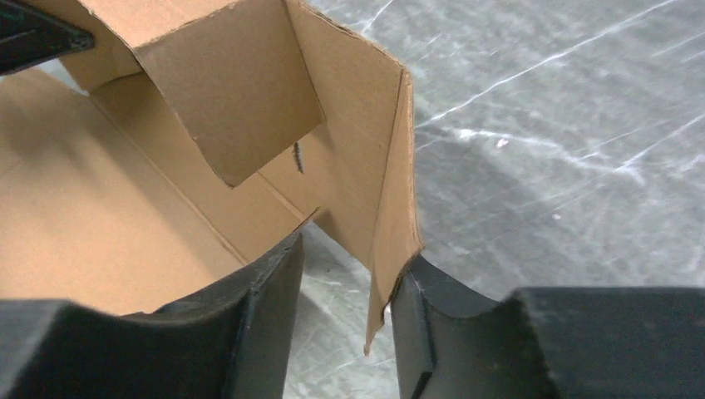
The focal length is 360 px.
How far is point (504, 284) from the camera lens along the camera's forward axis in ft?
0.922

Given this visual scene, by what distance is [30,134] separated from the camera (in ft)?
1.114

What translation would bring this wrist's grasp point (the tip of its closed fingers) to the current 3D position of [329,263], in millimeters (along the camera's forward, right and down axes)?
(146, -18, 35)

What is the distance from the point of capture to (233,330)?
0.065 m

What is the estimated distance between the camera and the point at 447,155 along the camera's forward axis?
0.317m

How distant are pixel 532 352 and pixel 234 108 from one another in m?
0.147

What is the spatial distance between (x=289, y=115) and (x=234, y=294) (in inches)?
4.15

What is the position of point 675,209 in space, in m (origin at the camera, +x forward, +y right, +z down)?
(0.289, 0.256, 0.009)

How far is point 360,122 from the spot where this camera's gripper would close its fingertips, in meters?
0.052

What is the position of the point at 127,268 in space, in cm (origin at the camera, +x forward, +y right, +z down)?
(29.3, -18.9, 5.7)

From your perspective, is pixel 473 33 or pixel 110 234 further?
pixel 473 33

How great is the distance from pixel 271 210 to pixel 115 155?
0.529ft

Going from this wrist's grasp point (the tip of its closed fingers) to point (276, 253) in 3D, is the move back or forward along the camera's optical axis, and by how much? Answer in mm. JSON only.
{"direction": "back", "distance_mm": 34}

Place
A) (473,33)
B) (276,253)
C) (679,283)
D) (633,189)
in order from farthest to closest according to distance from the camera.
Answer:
(473,33)
(633,189)
(679,283)
(276,253)

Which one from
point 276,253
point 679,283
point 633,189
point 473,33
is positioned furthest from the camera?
point 473,33

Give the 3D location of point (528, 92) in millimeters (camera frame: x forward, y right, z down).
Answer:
(329, 155, -96)

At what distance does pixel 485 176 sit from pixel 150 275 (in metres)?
0.289

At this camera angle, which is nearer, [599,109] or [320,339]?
[320,339]

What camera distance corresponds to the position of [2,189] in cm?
32.1

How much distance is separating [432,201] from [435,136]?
6.1 cm

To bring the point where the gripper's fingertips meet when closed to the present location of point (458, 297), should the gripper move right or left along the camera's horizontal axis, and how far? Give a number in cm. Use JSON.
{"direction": "right", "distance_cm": 2.8}

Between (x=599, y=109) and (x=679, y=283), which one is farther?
(x=599, y=109)

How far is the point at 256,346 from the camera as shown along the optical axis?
0.256ft

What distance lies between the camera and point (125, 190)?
0.317 metres

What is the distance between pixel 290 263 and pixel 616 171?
0.997 ft

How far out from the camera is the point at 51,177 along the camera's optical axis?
1.059ft

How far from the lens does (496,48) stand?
1.134 feet
